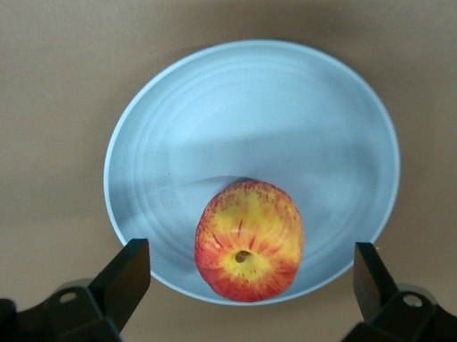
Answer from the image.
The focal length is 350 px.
[request] Give the straight-line distance between the blue plate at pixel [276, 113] and the tool tip. Give it in meters. Number only.
[reply] 0.108
[request] tcp to the apple along the approach axis, how far
Give it in meters. Number only.
[reply] 0.041
[request] What's the left-right separation from the fingertips to the apple? Give it in meters.
[reply] 0.005 left
